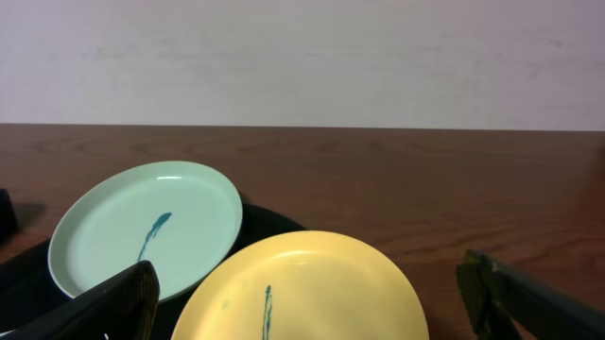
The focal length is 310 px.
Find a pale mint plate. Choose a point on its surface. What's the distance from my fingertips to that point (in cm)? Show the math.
Where the fingertips would meet: pixel (299, 281), depth ≈ 9.5 cm
Pale mint plate: pixel (158, 215), depth ≈ 33.7 cm
Ahead = object depth − fingertip depth = 33.7 − 9.5 = 24.2 cm
Right of the fingertips ≈ -15.6 cm
Down from the fingertips ≈ 1.7 cm
Total distance = √(ahead² + right² + down²) = √(24.2² + (-15.6)² + 1.7²) = 28.8 cm
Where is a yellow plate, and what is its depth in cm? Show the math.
Location: (309, 286)
Edge pixels: (200, 285), (410, 285)
Span in the image = 410 − 200 = 210 px
Physical span ≈ 17.4 cm
Depth = focal length × physical span / span in the image = 310 × 17.4 / 210 = 25.7 cm
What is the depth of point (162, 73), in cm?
57.7
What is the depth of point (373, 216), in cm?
37.6
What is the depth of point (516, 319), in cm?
6.6
